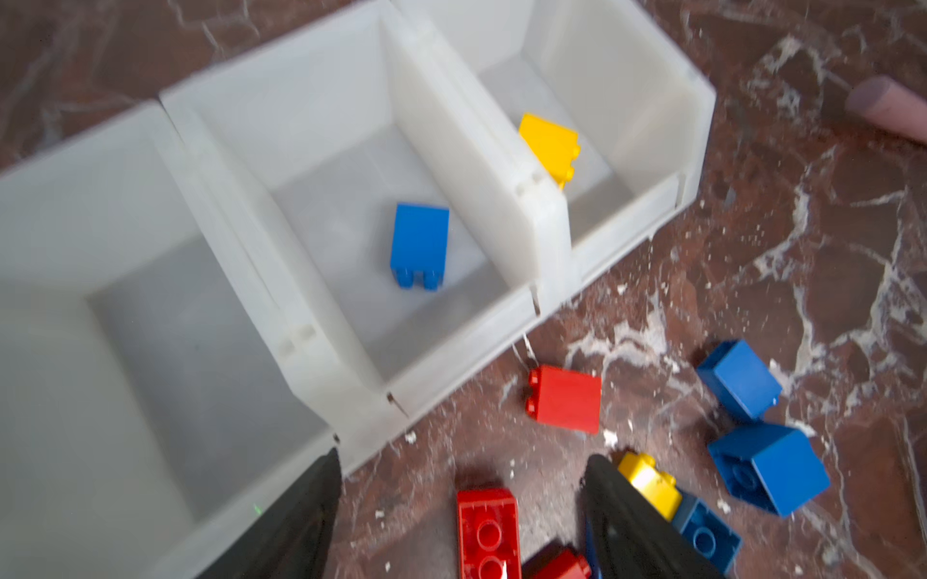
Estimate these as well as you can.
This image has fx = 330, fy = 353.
Question: Left or right: which way does the long red lego at column 487, row 509 travel to reach the blue brick at column 770, row 469 in this shot?
Answer: right

Question: In the photo, does the long red lego at column 487, row 509 lie right or left of the yellow lego at column 654, row 483?
Answer: left

Question: With a forward move of 1 in, do the fingertips end up short of where they'd be level with the yellow lego at column 654, row 483? (yes/no)
Answer: yes

